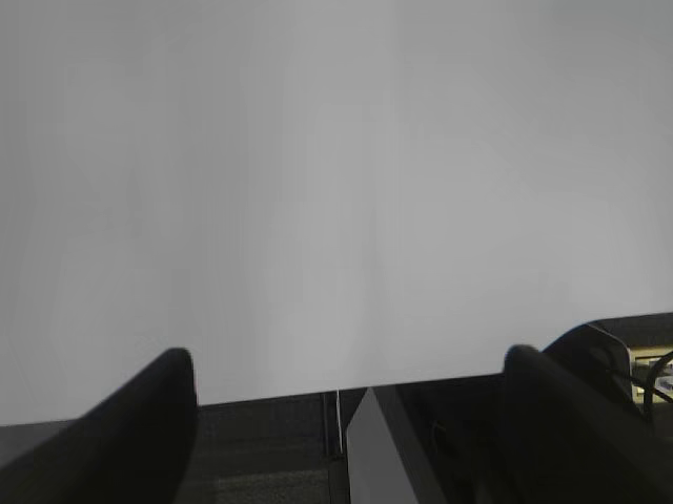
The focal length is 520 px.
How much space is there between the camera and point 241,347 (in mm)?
265

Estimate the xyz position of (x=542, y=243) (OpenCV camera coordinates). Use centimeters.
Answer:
(10.8, 0.4, 27.3)

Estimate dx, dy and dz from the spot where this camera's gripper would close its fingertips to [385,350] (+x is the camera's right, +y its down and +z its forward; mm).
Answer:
(23, 25, 149)

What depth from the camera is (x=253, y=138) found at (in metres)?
0.263

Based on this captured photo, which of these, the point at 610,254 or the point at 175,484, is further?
the point at 610,254

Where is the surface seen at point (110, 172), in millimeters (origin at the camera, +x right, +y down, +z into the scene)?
(-112, -31, 259)

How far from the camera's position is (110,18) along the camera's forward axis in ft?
0.844

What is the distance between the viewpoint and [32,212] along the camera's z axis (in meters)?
0.257

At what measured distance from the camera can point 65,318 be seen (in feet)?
0.850

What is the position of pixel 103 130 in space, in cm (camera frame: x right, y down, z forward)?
(-11.5, -5.2, 25.8)

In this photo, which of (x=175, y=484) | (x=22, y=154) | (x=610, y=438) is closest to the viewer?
(x=610, y=438)

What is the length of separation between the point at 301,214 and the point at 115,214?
92 millimetres

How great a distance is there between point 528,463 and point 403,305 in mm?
164

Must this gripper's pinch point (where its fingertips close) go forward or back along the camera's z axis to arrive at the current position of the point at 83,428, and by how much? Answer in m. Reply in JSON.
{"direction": "back", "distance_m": 0.034}

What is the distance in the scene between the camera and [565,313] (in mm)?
275

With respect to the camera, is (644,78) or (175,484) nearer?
(175,484)

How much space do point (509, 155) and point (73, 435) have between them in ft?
0.792

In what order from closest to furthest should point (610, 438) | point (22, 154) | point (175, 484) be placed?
point (610, 438)
point (175, 484)
point (22, 154)

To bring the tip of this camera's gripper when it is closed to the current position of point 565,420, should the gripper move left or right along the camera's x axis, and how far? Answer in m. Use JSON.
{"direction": "right", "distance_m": 0.037}

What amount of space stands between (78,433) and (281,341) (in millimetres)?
183

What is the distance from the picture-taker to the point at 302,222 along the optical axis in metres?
0.265

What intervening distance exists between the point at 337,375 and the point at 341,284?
0.047m

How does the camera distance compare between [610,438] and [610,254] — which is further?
[610,254]

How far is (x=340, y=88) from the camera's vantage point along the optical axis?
0.265 meters

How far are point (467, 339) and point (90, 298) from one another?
0.193m

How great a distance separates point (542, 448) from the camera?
0.099m

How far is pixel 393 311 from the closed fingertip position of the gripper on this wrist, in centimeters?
15.1
